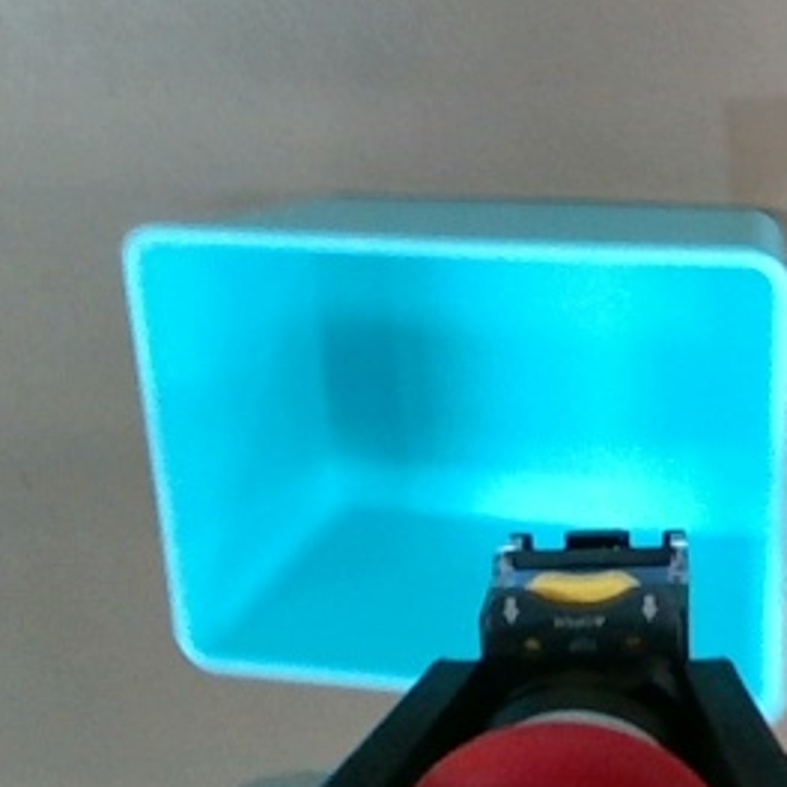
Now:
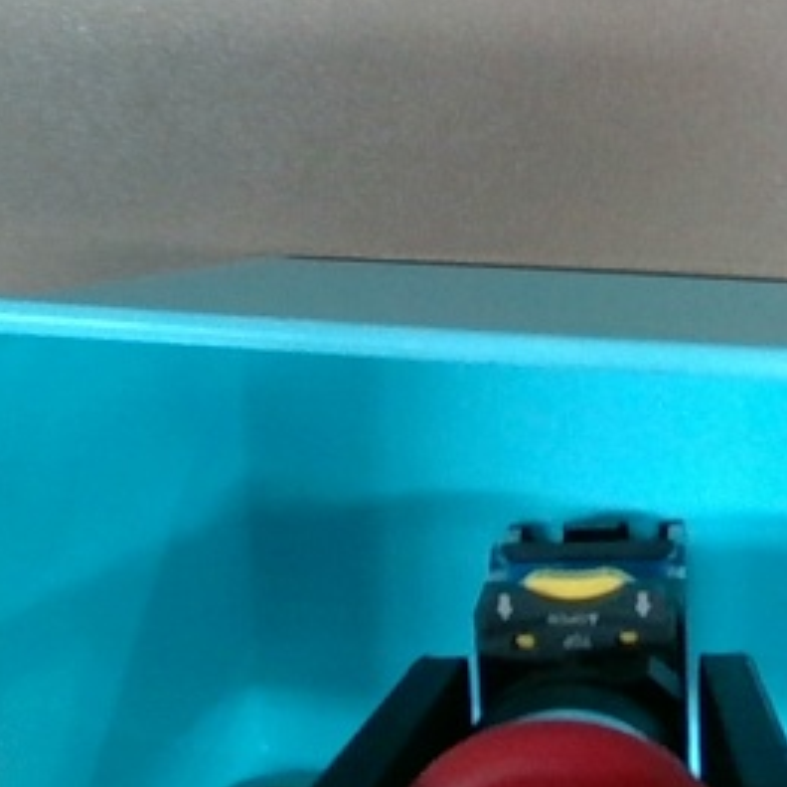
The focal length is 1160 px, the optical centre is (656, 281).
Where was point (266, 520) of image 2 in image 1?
[333, 353]
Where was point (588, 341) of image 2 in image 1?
[467, 237]
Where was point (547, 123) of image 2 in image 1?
[485, 106]
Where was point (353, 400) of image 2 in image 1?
[380, 278]
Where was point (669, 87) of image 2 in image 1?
[556, 82]
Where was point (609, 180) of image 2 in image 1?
[524, 140]
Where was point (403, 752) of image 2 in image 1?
on the gripper
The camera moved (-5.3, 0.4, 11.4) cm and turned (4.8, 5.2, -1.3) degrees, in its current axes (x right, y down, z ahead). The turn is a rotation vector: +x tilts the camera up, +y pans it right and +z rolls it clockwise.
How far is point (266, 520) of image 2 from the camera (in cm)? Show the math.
Match in image 1: (333, 353)
Lens distortion: small
Corrected for the turn = (333, 353) rotated by (-4.8, -5.2, 1.3) degrees = (210, 446)
Shift in y = 446 - 520 = -74 px
Pixels from centre = 446 - 281 = 165 px
Depth = (focal length × move down - pixels from centre × move ahead) / shift = (1160 × 0.4 - 165 × 11.4) / (-74) = (464 - 1881) / (-74) = -1417 / (-74) = 19.1 cm
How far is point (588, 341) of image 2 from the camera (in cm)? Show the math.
Match in image 1: (467, 237)
Lens distortion: small
Corrected for the turn = (467, 237) rotated by (-4.8, -5.2, 1.3) degrees = (357, 329)
Shift in x = 357 - 588 = -231 px
Pixels from centre = 357 - 656 = -299 px
Depth = (focal length × move right - pixels from centre × move ahead) / shift = (1160 × (-5.3) - (-299) × 11.4) / (-231) = (-6148 - (-3408.6)) / (-231) = -2739.4 / (-231) = 11.9 cm
